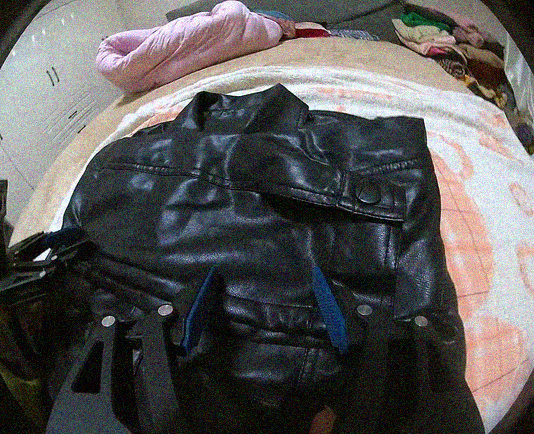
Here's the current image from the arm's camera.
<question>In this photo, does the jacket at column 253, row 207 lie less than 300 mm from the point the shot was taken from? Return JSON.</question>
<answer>{"value": true}</answer>
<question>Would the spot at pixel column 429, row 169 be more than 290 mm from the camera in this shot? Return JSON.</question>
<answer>{"value": false}</answer>
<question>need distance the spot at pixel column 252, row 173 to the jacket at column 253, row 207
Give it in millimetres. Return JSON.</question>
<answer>{"value_mm": 26}</answer>
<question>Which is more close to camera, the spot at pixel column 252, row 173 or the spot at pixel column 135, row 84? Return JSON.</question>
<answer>{"value": "spot at pixel column 252, row 173"}</answer>
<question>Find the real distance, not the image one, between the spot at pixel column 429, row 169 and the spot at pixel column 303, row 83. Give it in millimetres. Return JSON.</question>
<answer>{"value_mm": 284}</answer>
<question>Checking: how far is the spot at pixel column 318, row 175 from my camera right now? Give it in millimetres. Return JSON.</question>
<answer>{"value_mm": 126}</answer>
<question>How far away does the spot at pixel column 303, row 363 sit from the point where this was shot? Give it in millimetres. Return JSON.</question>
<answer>{"value_mm": 87}</answer>
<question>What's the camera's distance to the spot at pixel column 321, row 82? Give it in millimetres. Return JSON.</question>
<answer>{"value_mm": 302}</answer>
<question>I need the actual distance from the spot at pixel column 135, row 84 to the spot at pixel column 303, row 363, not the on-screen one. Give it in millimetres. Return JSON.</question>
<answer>{"value_mm": 1128}</answer>
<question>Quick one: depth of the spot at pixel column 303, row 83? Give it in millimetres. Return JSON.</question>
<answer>{"value_mm": 307}</answer>
